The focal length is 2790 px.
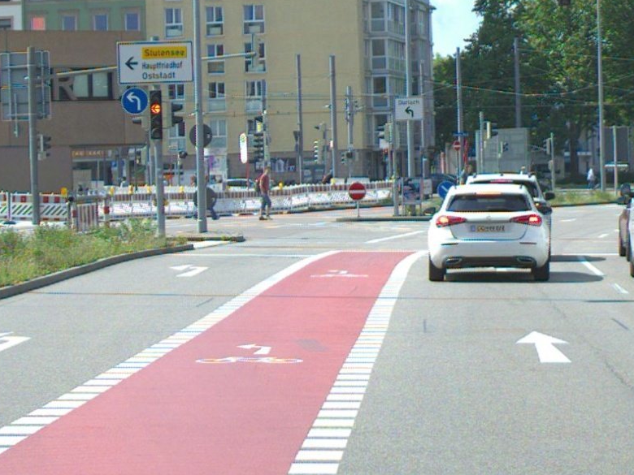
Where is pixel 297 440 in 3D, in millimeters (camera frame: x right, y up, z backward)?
(-112, -1163, -16050)

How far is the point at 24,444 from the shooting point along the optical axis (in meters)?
15.8

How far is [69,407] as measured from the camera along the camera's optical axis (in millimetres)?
18440

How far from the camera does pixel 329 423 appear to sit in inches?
680

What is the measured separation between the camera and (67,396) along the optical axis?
63.4 ft

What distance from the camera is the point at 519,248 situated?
1601 inches

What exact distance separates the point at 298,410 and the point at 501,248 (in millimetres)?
22586

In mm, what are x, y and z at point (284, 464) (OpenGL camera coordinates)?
(-173, -1197, -14788)

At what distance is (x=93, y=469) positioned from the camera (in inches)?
567

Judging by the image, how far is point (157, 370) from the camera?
22072 mm

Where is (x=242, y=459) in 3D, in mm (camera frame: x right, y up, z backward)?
(-398, -1183, -14920)

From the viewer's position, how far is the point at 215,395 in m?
19.4

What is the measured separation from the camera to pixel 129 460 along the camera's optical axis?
589 inches
